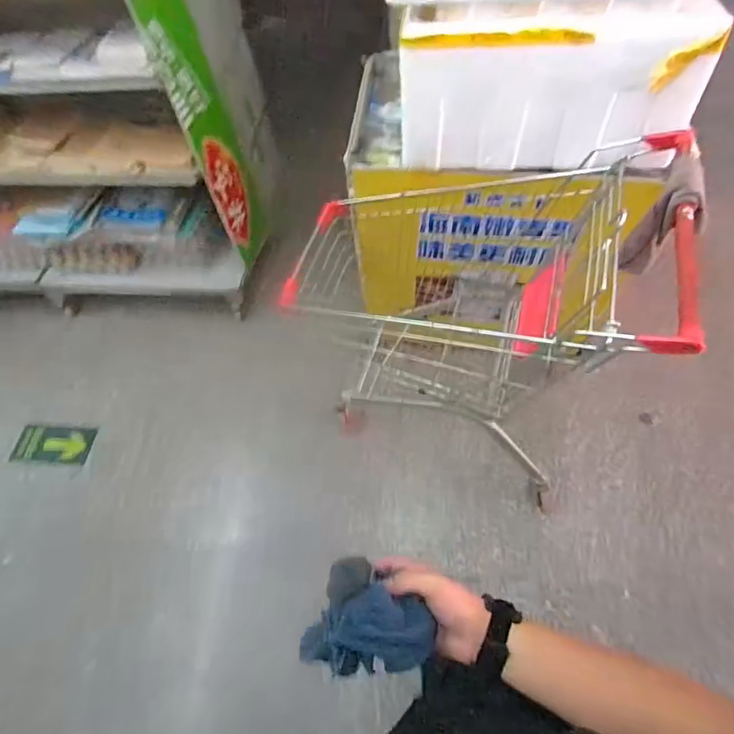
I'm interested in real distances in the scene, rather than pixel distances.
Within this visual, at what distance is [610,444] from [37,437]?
1960 mm

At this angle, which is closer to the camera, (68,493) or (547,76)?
(547,76)

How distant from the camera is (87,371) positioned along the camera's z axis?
1955mm

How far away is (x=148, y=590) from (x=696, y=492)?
1709mm

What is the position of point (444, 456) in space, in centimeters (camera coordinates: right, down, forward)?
(24.4, 27.7, 153.1)

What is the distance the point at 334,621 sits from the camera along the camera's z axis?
1.608 feet

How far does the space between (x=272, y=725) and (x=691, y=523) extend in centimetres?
132.8

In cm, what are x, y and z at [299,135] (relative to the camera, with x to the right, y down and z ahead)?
(-29.2, -101.2, 210.8)

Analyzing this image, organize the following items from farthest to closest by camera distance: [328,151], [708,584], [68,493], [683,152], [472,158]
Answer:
[328,151] > [68,493] > [708,584] > [472,158] > [683,152]

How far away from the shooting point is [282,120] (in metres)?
2.068

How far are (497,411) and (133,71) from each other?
1256mm

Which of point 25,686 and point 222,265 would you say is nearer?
point 25,686

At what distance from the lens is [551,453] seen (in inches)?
62.91

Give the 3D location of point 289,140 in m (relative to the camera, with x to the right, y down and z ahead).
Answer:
(-0.337, -0.994, 2.118)

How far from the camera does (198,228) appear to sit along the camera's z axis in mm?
1752

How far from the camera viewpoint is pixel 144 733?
1390 mm

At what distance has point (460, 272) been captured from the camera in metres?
1.375

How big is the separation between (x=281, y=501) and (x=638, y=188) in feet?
4.336

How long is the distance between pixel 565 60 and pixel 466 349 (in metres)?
0.671

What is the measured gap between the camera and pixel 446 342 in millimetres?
1300

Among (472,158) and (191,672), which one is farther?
(191,672)

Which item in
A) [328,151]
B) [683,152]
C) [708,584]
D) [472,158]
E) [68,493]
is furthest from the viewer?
[328,151]

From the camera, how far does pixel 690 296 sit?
0.763 metres
